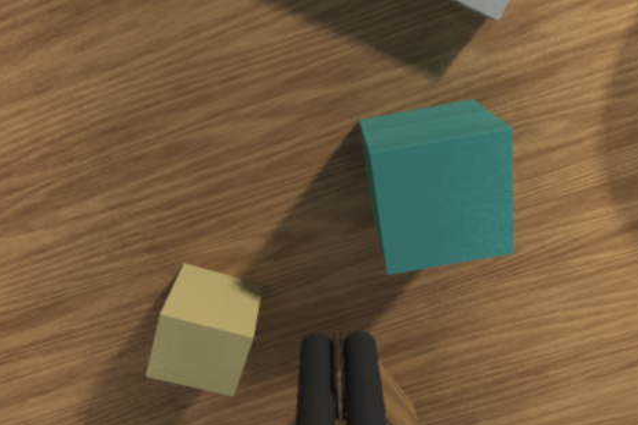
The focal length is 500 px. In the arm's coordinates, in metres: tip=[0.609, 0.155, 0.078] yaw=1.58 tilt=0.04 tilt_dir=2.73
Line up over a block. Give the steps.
Block: at (205, 330)
Going straight down, the gripper lands at: (331, 231)
Gap right in the picture ≈ -0.048 m
Gap up in the picture ≈ -0.021 m
Picture right, in the arm's axes = (cos(yaw), sin(yaw)) = (cos(1.58), sin(1.58)) = (-0.009, 1.000)
Picture up, in the arm's axes = (-sin(yaw), cos(yaw)) = (-1.000, -0.009)
Move = gap right * picture right + gap up * picture up = -0.048 * (-0.009, 1.000) + (-0.021) * (-1.000, -0.009) = (0.021, -0.048) m
Goal = tip + move = (0.609, 0.155) + (0.021, -0.048) = (0.630, 0.107) m
Length of the move = sqrt(0.021^2 + (-0.048)^2) = 0.052 m
Lined up to begin with (within 0.02 m)? 0.052 >= 0.02, so no
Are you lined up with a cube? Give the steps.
Cube: at (440, 184)
Going straight down, the gripper lands at: (331, 231)
Gap right in the picture ≈ 0.033 m
Gap up in the picture ≈ 0.035 m
Picture right, in the arm's axes = (cos(yaw), sin(yaw)) = (cos(1.58), sin(1.58)) = (-0.009, 1.000)
Picture up, in the arm's axes = (-sin(yaw), cos(yaw)) = (-1.000, -0.009)
Move = gap right * picture right + gap up * picture up = 0.033 * (-0.009, 1.000) + 0.035 * (-1.000, -0.009) = (-0.035, 0.033) m
Goal = tip + move = (0.609, 0.155) + (-0.035, 0.033) = (0.574, 0.188) m
Length of the move = sqrt((-0.035)^2 + 0.033^2) = 0.048 m
Lined up (within 0.02 m)? 0.048 >= 0.02, so no
